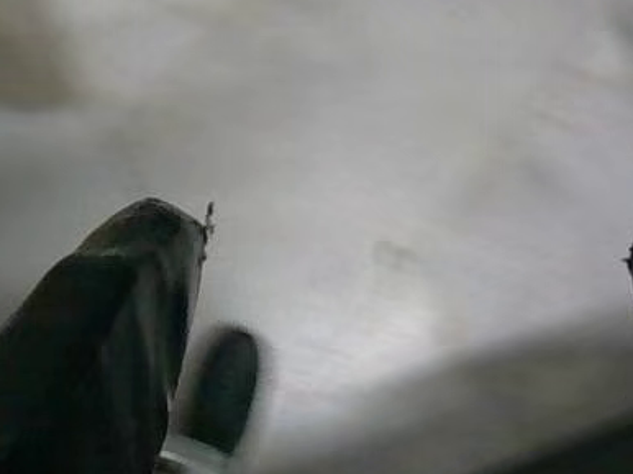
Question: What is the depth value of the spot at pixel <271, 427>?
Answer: About 643 mm.

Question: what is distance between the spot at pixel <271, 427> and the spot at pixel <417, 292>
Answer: About 190 mm.

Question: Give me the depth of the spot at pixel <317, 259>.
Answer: About 648 mm.

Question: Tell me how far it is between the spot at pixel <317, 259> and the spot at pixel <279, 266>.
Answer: About 37 mm.

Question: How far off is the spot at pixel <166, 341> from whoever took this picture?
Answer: About 86 mm.

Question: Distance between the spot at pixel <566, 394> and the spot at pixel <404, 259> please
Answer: About 234 mm.

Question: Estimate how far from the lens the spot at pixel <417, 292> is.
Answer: About 658 mm.

